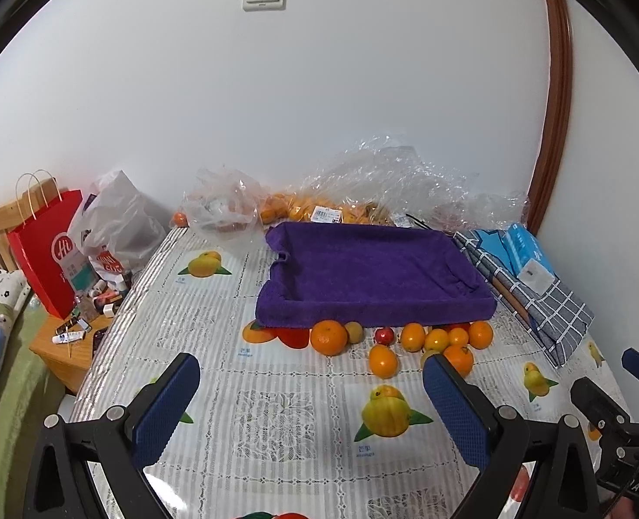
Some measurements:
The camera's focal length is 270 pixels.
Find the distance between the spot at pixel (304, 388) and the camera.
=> about 0.258 m
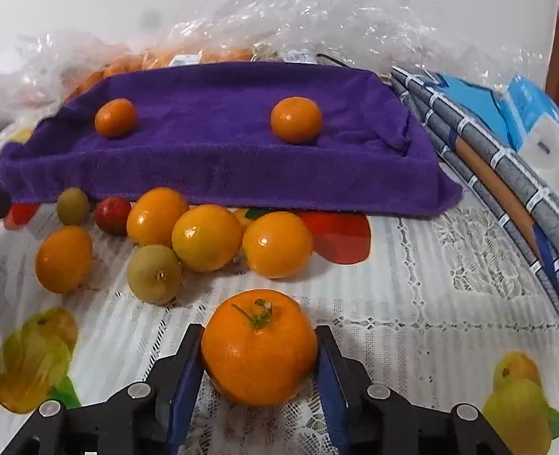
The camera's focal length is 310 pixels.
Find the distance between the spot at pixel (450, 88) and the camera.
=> about 0.269 m
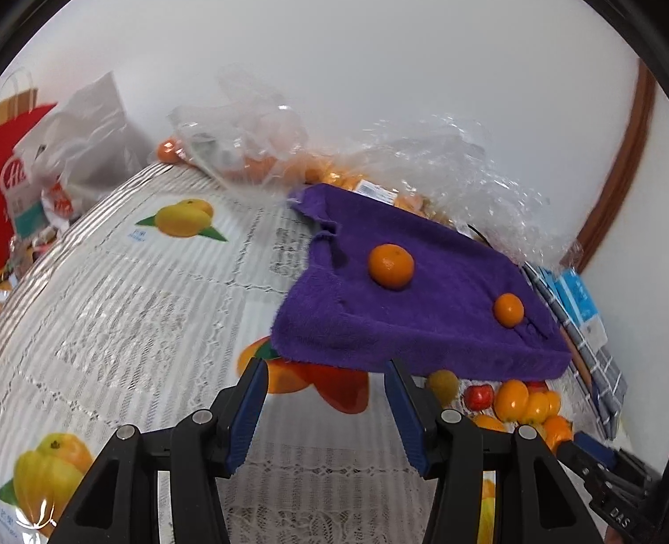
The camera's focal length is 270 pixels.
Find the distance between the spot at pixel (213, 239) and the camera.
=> about 0.219 m
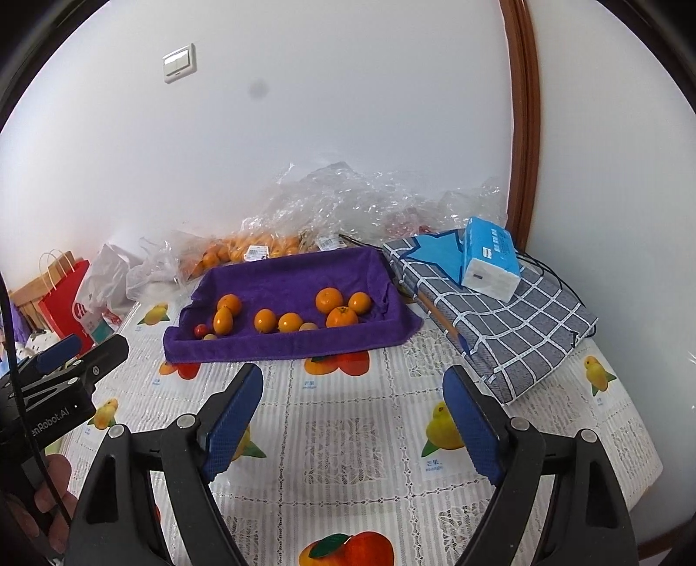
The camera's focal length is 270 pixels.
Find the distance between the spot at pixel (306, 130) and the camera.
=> about 0.498 m
